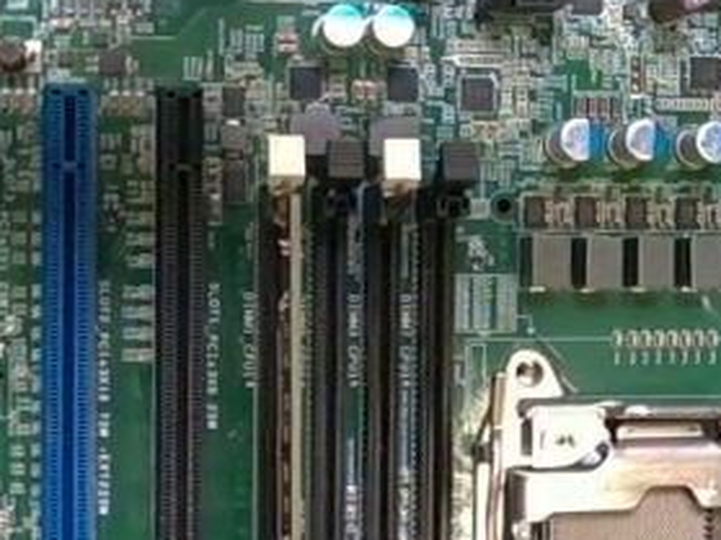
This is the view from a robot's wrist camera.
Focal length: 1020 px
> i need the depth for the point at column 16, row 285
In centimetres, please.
It's about 18.7 cm away.
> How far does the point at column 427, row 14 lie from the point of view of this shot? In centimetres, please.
That's 20.3 cm.
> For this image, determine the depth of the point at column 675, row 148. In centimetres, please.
It's roughly 21.2 cm from the lens.
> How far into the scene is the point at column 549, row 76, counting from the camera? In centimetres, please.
About 20.8 cm from the camera.
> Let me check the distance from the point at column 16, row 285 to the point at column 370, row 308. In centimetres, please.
6.8 cm or so.
